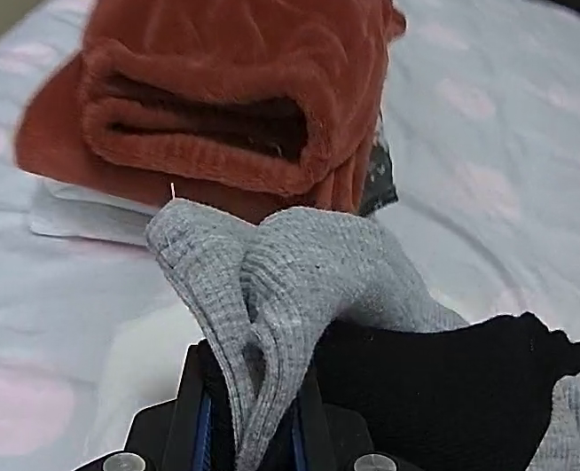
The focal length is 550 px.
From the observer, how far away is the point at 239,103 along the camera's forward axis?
29.0cm

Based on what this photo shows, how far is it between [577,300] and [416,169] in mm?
173

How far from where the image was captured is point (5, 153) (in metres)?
0.41

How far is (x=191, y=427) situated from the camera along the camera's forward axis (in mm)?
90

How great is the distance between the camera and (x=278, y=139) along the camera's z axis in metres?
0.30

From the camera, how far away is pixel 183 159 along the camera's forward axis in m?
0.29

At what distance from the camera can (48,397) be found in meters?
0.29

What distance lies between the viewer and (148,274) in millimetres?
356

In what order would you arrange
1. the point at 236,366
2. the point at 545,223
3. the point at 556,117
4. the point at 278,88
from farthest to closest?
the point at 556,117
the point at 545,223
the point at 278,88
the point at 236,366

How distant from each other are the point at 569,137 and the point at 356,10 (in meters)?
0.31

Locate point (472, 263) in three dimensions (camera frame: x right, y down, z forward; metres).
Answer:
(0.137, 0.021, 0.398)

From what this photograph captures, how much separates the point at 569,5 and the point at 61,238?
5.580 feet

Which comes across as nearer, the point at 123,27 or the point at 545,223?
the point at 123,27

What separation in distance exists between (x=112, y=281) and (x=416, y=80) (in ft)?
1.27

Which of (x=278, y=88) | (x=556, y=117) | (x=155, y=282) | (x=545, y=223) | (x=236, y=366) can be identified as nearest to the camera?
(x=236, y=366)

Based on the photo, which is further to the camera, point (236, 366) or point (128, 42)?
point (128, 42)

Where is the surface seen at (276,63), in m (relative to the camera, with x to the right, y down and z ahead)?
(-0.007, -0.095, 0.297)

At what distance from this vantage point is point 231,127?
30.2 centimetres

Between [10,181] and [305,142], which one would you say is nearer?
[305,142]

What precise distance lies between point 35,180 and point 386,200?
26.7 centimetres

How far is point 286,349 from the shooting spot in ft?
0.35

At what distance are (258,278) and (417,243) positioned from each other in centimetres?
30.4

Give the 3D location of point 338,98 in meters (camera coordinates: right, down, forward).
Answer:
(0.028, -0.077, 0.302)
